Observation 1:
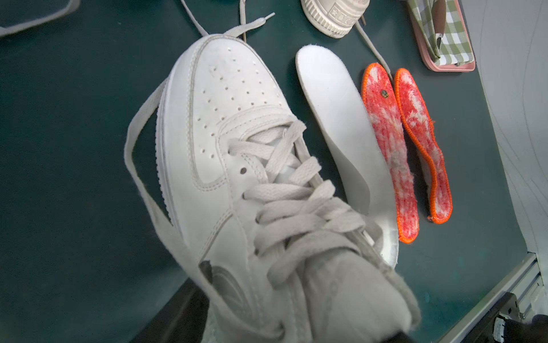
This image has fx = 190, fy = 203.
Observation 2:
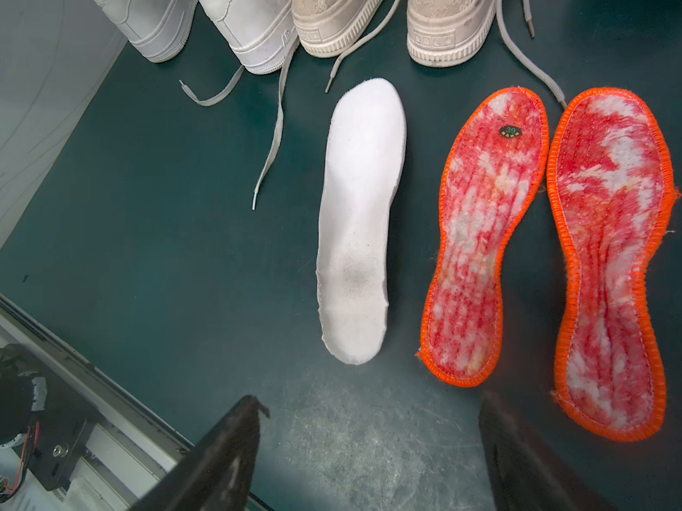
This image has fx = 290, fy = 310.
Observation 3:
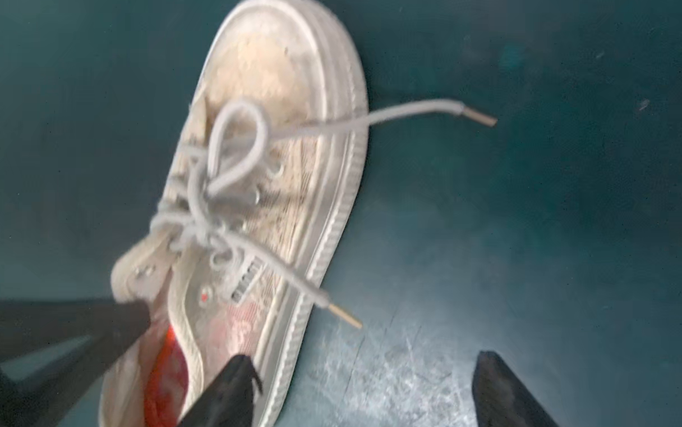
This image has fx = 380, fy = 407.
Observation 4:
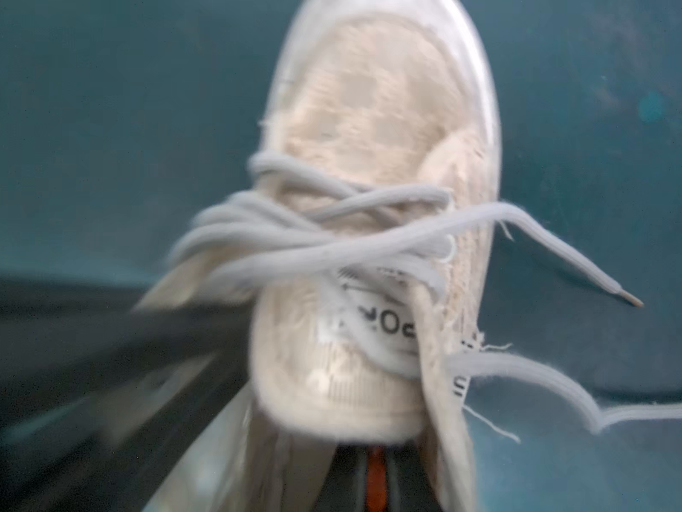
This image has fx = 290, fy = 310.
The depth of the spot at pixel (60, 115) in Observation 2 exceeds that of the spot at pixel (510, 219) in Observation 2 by thirty-two centimetres.
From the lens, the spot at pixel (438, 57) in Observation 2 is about twenty-eight centimetres away.
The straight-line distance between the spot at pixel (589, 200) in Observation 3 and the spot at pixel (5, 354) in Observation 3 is twenty-seven centimetres.
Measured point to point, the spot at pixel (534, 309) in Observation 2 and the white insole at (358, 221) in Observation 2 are fifteen centimetres apart.
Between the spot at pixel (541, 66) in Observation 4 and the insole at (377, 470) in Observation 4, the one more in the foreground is the insole at (377, 470) in Observation 4.
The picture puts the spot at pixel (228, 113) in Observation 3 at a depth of eighteen centimetres.
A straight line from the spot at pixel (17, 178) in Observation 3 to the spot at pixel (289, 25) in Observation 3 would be twenty-nine centimetres long.
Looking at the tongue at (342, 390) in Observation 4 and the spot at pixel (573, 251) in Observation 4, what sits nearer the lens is the tongue at (342, 390) in Observation 4.
